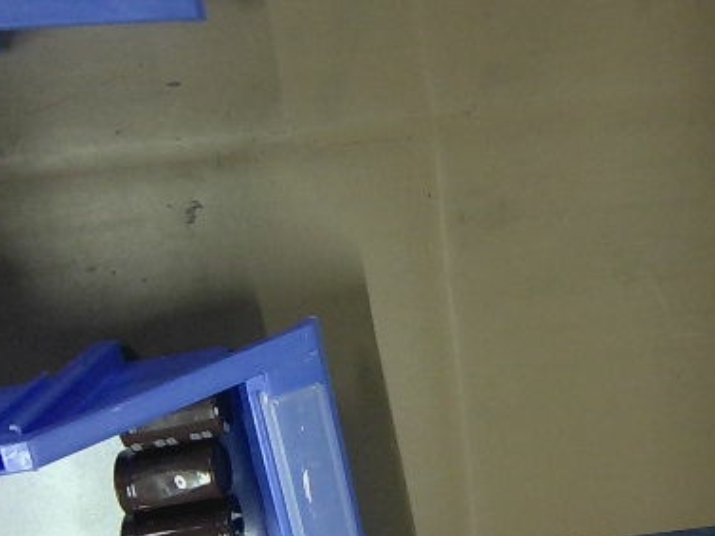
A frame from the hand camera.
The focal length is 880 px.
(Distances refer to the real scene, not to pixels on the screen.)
How far is the spot at pixel (378, 31) away from the spot at pixel (702, 345)? -> 23 centimetres
Quick one: depth of the spot at pixel (702, 345)? -> 44 centimetres
Estimate, in the real 3D scene, the distance from the spot at pixel (63, 148) to the spot at pixel (634, 425). -> 32 centimetres
